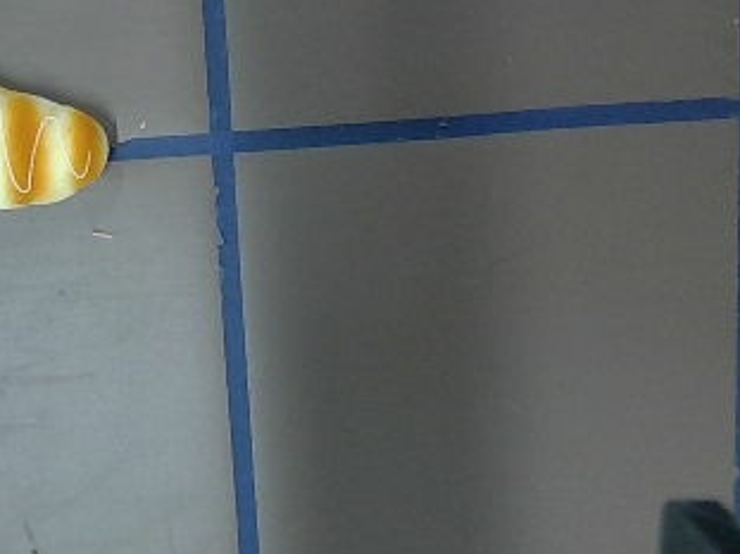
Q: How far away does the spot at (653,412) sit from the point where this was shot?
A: I'd estimate 54.7 cm.
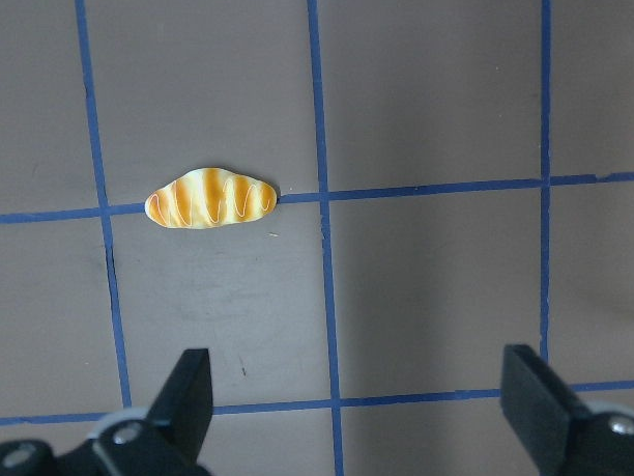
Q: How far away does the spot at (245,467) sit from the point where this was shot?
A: I'd estimate 57.0 cm.
